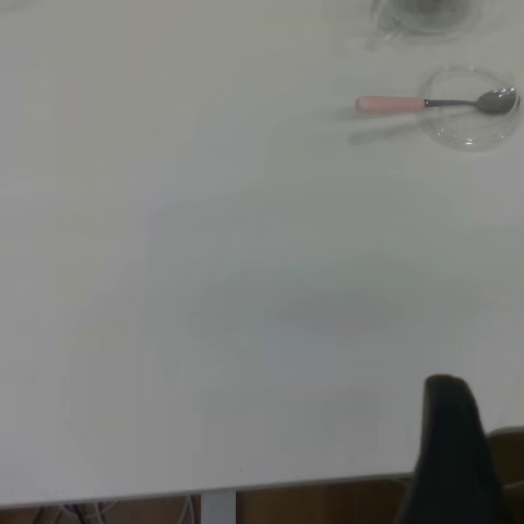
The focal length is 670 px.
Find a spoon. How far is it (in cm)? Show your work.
Position in the image: (500, 100)
Edges: (356, 101), (515, 101)
Apparent span = 515 - 356 = 159 px
Actual span ~ 13.9 cm
Depth = focal length * actual span / apparent span = 670 * 13.9 / 159 = 58.6 cm
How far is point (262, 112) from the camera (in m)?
0.581
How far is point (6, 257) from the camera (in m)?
0.524
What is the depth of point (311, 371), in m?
0.481
